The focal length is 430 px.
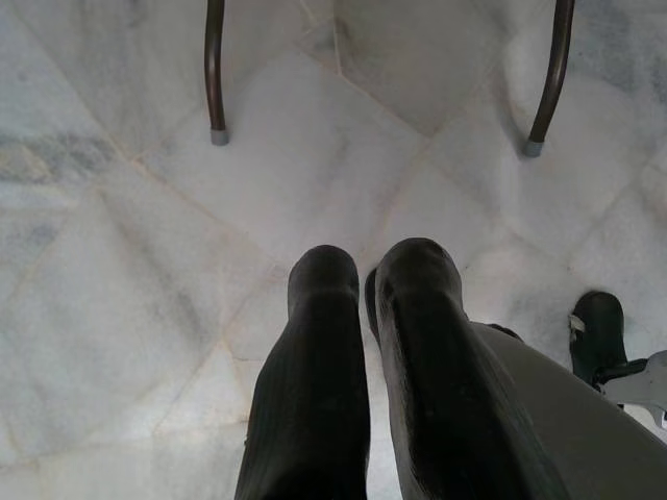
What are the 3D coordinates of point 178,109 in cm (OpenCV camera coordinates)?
(-23.0, -20.4, 61.2)

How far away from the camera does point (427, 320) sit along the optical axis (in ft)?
0.224

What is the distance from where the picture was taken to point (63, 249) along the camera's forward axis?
624mm

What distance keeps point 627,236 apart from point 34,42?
0.909 m

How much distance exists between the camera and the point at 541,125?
21.50 inches

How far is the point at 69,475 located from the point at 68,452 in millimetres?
35

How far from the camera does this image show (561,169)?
0.589 m

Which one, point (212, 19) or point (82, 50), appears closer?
point (212, 19)

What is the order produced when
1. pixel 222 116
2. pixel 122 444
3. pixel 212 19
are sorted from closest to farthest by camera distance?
pixel 212 19 → pixel 222 116 → pixel 122 444

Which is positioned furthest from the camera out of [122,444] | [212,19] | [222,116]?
[122,444]

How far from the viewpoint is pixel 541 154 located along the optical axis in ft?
1.936

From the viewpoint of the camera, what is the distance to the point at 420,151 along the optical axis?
1.954 feet

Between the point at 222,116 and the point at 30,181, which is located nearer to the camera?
the point at 222,116

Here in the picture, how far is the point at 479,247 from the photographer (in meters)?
0.596

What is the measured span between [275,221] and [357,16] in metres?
0.316

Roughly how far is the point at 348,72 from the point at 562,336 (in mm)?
484

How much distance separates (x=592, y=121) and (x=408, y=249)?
631 millimetres

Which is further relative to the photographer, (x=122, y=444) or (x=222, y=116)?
(x=122, y=444)

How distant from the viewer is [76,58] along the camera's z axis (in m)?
0.620

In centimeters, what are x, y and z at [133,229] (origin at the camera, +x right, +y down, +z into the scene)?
(-29.8, -3.0, 61.8)

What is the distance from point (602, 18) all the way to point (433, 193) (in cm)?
34.2

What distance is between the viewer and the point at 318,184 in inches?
23.74

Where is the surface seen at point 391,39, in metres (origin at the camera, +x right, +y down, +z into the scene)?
(0.078, -0.300, 0.596)
